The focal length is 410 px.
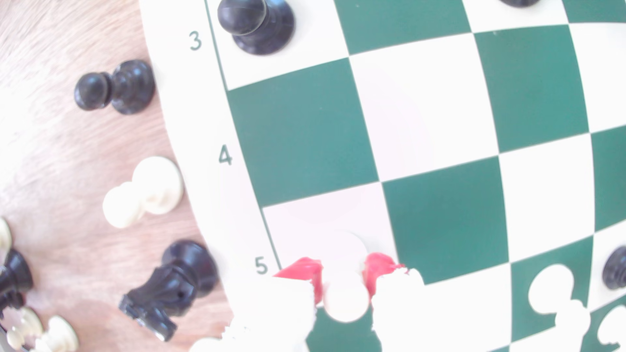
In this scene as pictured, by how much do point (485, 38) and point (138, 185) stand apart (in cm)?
11.0

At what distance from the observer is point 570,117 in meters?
0.105

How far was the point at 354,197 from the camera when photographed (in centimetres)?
11.8

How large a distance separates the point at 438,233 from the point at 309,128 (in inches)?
1.96

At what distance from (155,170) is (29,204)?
87 mm

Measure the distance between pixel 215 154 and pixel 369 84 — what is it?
5.0cm

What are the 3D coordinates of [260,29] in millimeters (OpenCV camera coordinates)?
(-18, -40, 96)

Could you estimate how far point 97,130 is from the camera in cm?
12.0

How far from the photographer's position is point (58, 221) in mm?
132

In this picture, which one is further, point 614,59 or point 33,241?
point 33,241

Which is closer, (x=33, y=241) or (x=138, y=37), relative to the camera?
(x=138, y=37)

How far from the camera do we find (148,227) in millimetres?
128

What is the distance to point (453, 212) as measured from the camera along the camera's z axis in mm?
117

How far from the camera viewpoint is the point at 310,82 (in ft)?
0.361

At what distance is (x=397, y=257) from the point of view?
4.79 inches

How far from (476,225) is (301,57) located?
0.073 metres

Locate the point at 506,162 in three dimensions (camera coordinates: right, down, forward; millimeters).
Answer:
(54, -7, 111)

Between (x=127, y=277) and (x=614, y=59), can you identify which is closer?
(x=614, y=59)

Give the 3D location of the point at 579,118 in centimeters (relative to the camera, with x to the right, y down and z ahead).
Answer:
(8.1, -2.2, 10.5)

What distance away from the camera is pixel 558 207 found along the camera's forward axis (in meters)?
0.113

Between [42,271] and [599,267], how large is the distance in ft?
0.808
